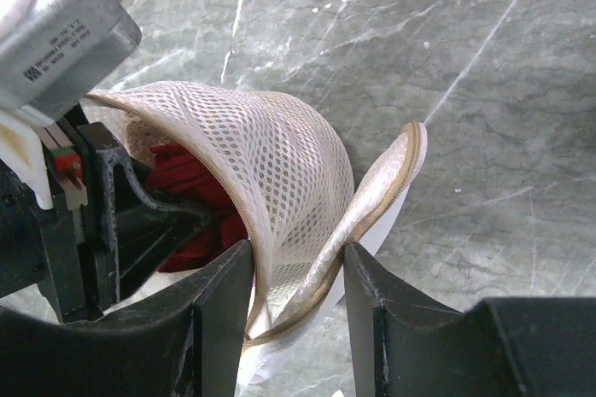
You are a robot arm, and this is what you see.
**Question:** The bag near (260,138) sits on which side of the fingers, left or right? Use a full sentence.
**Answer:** To center on the bag near (260,138), the arm must translate left.

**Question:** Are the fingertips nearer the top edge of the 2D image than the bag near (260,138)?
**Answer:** No.

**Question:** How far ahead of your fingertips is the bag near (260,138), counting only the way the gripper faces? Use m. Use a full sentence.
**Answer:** Along where the gripper points, the separation between its tips and the bag near (260,138) is 0.063 meters.

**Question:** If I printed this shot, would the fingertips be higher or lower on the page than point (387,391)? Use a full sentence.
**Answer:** In the shot, the fingertips appear higher than point (387,391).

